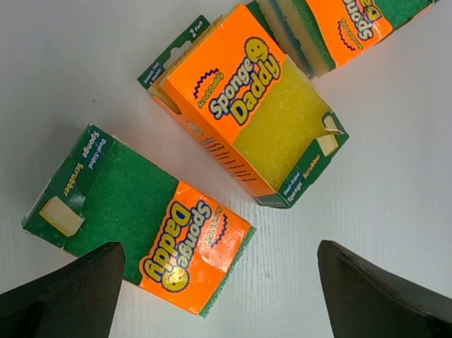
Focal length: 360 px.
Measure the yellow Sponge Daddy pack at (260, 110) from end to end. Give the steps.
Physical span ≈ 13.9 cm
Edge pixels: (182, 33), (322, 171)
Span in pixels = √((322 - 182)² + (171 - 33)²) = 197 px
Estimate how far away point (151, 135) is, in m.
0.254
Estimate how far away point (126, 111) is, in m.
0.248
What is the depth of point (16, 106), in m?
0.228
